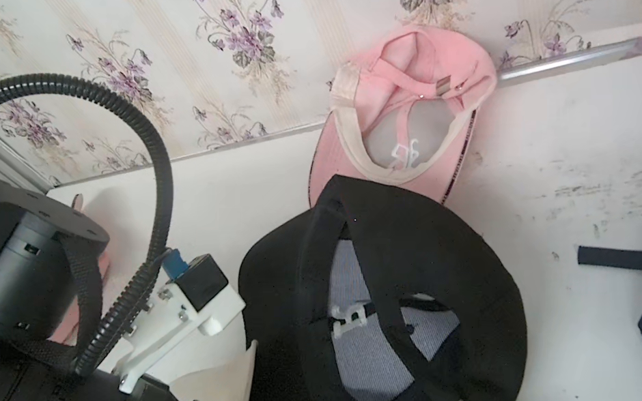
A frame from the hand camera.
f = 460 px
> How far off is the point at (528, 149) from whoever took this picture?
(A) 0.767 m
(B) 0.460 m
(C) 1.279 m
B
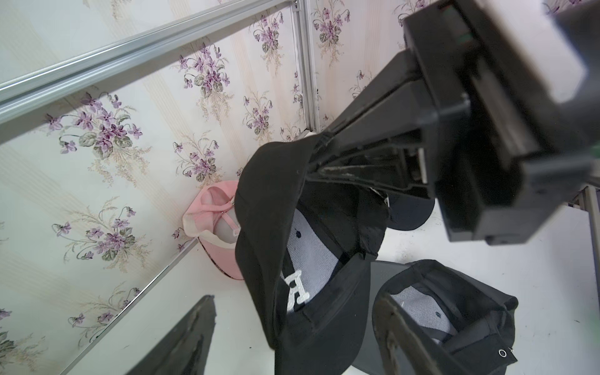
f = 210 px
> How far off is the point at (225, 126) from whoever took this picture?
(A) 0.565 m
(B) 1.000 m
A
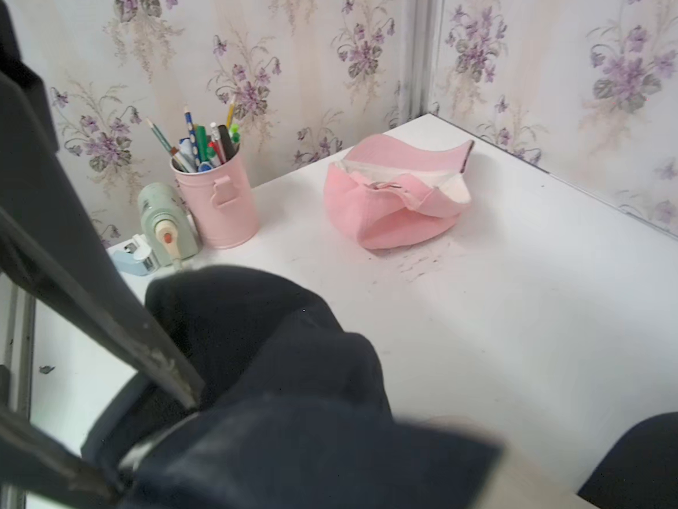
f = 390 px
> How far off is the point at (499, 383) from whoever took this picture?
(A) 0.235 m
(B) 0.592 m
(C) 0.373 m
C
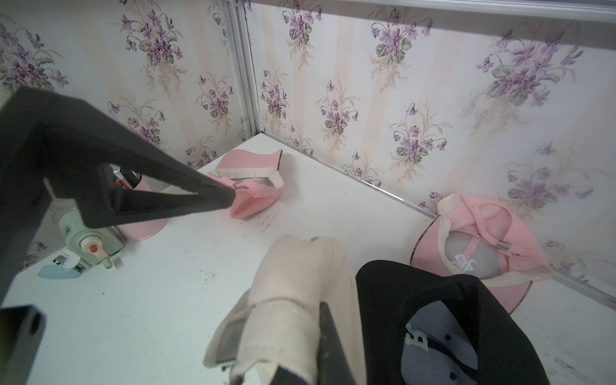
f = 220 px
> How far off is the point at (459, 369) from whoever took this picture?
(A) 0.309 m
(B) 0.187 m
A
